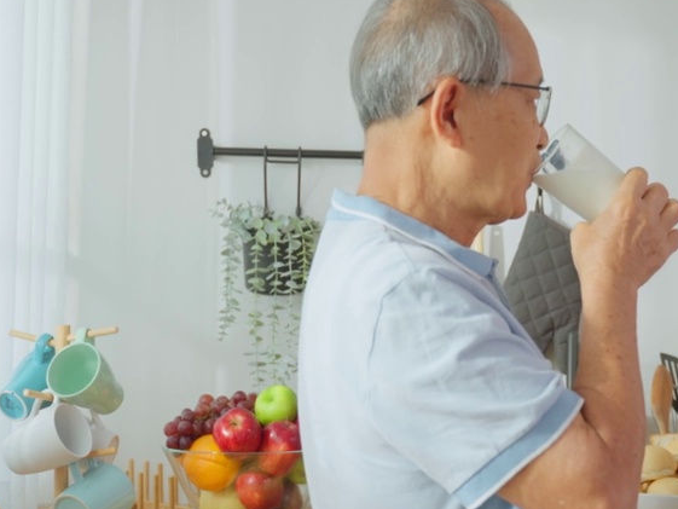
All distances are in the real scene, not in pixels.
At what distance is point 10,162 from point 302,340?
1.19 meters

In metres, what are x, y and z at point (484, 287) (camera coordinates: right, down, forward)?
(0.12, 0.03, 1.01)

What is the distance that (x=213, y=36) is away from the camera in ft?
8.46

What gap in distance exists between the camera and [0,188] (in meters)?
2.11

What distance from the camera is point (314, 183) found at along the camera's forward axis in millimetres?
2556

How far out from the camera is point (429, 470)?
3.00 ft

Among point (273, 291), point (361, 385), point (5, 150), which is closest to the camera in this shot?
point (361, 385)

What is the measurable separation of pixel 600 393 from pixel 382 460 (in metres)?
0.19

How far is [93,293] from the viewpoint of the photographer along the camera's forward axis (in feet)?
8.44

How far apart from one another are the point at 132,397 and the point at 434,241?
5.43ft

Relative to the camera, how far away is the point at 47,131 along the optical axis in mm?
2390

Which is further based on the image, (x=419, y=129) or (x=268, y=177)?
(x=268, y=177)

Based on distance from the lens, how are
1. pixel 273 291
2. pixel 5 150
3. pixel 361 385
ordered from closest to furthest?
pixel 361 385, pixel 5 150, pixel 273 291

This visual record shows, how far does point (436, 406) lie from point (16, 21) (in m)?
1.50

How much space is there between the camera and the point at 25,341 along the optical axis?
7.57 ft

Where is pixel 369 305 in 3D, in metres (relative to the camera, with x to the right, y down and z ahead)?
(0.02, 0.04, 0.94)

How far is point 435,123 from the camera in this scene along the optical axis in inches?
39.9

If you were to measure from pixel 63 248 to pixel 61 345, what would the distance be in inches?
23.1

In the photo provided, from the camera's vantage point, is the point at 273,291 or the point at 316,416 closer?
the point at 316,416

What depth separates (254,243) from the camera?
250 cm

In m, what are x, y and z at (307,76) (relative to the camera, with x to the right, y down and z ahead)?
(-0.06, -0.38, 2.57)

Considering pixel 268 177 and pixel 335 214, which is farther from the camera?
pixel 268 177

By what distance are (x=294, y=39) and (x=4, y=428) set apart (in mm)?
1007
